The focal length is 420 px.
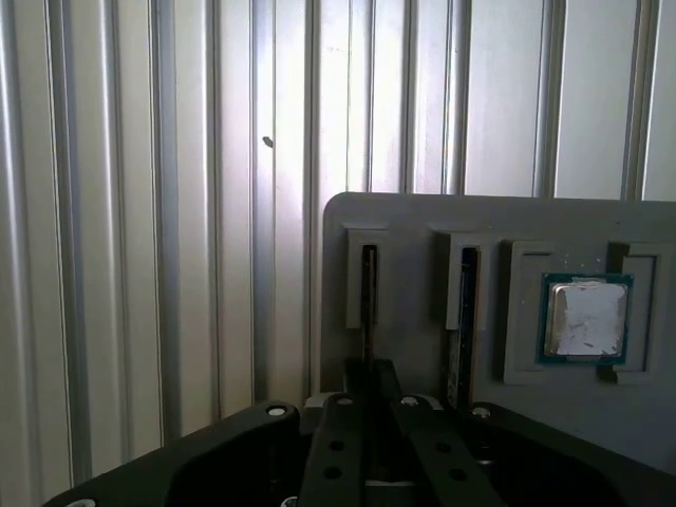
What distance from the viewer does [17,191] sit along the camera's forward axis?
0.556 ft

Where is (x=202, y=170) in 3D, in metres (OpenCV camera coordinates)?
(-0.056, -0.036, 0.171)

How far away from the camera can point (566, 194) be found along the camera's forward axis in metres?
0.176

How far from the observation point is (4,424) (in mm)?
179

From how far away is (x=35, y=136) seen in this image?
0.550ft

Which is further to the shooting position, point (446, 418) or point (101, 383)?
point (101, 383)

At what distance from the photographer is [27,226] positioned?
17.1 centimetres

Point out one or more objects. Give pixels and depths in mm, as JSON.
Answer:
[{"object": "ram", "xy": [369, 290], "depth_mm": 166}, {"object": "grey tray", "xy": [423, 217], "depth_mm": 168}, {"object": "square chip", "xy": [586, 319], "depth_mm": 163}, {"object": "ribbed tabletop", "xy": [158, 211], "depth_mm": 172}]

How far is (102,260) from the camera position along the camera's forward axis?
17.4 centimetres

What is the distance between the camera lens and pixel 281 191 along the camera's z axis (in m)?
0.173

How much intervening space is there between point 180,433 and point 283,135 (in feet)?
0.449

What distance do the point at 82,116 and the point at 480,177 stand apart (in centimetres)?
16.5

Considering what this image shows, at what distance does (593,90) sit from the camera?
0.567 ft

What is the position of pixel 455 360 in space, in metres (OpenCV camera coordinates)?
(0.045, 0.040, 0.162)

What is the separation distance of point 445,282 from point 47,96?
0.174 m

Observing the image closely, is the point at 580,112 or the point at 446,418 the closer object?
the point at 446,418

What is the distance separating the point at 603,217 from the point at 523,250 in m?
0.042

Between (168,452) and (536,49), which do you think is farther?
(536,49)
